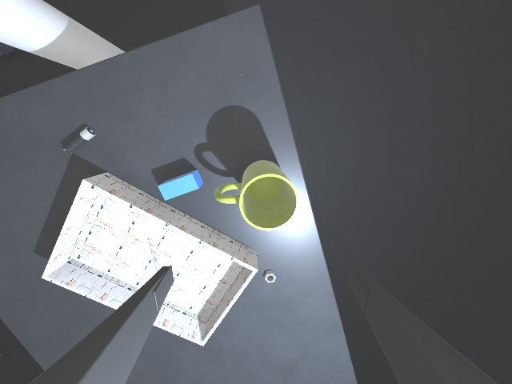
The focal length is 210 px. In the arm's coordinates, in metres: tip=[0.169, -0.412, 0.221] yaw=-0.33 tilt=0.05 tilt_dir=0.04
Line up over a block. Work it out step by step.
Block: pixel (181, 185)
Going straight down, the gripper lands at: (252, 178)
Error right in the image ≈ -0.109 m
Error up in the image ≈ -0.002 m
Image right, in the arm's axes = (cos(yaw), sin(yaw)) = (cos(-0.33), sin(-0.33)) = (0.946, -0.324)
Image up, in the arm's axes = (-sin(yaw), cos(yaw)) = (0.324, 0.946)
Move = error right × image right + error up × image up = -0.109 × (0.946, -0.324) + (-0.002) × (0.324, 0.946) = (-0.104, 0.033) m
New position = tip + move = (0.169, -0.412) + (-0.104, 0.033) = (0.065, -0.379) m
Length of the move = √((-0.104)² + 0.033²) = 0.109 m
Lined up already (within 0.02 m)? 0.109 ≥ 0.02, so no
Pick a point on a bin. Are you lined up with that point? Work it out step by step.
Bin: pixel (124, 259)
Going straight down, the gripper lands at: (252, 178)
Error right in the image ≈ -0.238 m
Error up in the image ≈ -0.147 m
Image right, in the arm's axes = (cos(yaw), sin(yaw)) = (cos(-0.33), sin(-0.33)) = (0.946, -0.324)
Image up, in the arm's axes = (-sin(yaw), cos(yaw)) = (0.324, 0.946)
Move = error right × image right + error up × image up = -0.238 × (0.946, -0.324) + (-0.147) × (0.324, 0.946) = (-0.273, -0.062) m
New position = tip + move = (0.169, -0.412) + (-0.273, -0.062) = (-0.104, -0.474) m
Length of the move = √((-0.273)² + (-0.062)²) = 0.280 m
Lined up (within 0.02 m)? 0.280 ≥ 0.02, so no
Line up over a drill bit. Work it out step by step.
Drill bit: pixel (154, 255)
Going straight down, the gripper lands at: (252, 178)
Error right in the image ≈ -0.182 m
Error up in the image ≈ -0.138 m
Image right, in the arm's axes = (cos(yaw), sin(yaw)) = (cos(-0.33), sin(-0.33)) = (0.946, -0.324)
Image up, in the arm's axes = (-sin(yaw), cos(yaw)) = (0.324, 0.946)
Move = error right × image right + error up × image up = -0.182 × (0.946, -0.324) + (-0.138) × (0.324, 0.946) = (-0.217, -0.072) m
New position = tip + move = (0.169, -0.412) + (-0.217, -0.072) = (-0.048, -0.484) m
Length of the move = √((-0.217)² + (-0.072)²) = 0.229 m
Lined up already (within 0.02 m)? 0.229 ≥ 0.02, so no
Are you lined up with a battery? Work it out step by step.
Battery: pixel (79, 140)
Going straight down, the gripper lands at: (252, 178)
Error right in the image ≈ -0.259 m
Error up in the image ≈ 0.066 m
Image right, in the arm's axes = (cos(yaw), sin(yaw)) = (cos(-0.33), sin(-0.33)) = (0.946, -0.324)
Image up, in the arm's axes = (-sin(yaw), cos(yaw)) = (0.324, 0.946)
Move = error right × image right + error up × image up = -0.259 × (0.946, -0.324) + 0.066 × (0.324, 0.946) = (-0.224, 0.146) m
New position = tip + move = (0.169, -0.412) + (-0.224, 0.146) = (-0.055, -0.266) m
Length of the move = √((-0.224)² + 0.146²) = 0.267 m
Lined up (within 0.02 m)? 0.267 ≥ 0.02, so no
